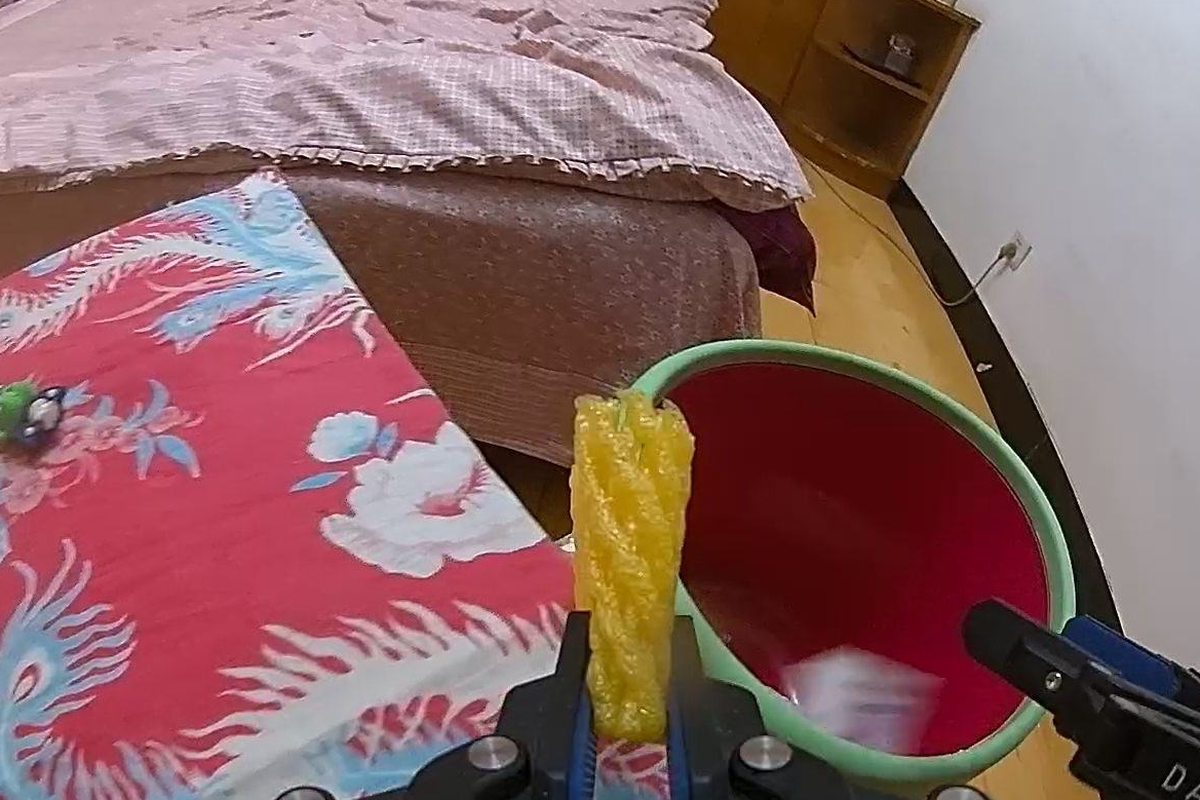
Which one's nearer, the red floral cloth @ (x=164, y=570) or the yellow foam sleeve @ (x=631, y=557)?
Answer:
Closer: the yellow foam sleeve
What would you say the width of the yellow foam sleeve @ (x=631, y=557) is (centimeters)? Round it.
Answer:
I'd put it at 2 centimeters.
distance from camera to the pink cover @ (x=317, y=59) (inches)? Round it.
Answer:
It's about 21 inches away.
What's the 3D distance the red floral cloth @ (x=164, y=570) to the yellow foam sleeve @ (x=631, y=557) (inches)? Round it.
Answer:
Close to 6 inches.
